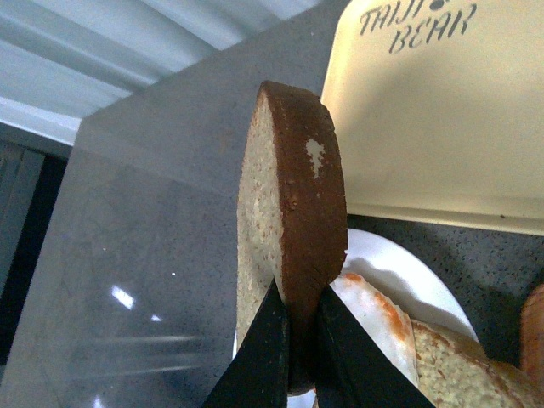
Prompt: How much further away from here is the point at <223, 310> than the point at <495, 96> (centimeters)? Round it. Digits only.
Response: 15

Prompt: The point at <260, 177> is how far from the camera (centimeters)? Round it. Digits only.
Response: 11

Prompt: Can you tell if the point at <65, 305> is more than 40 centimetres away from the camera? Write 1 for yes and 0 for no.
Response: 1

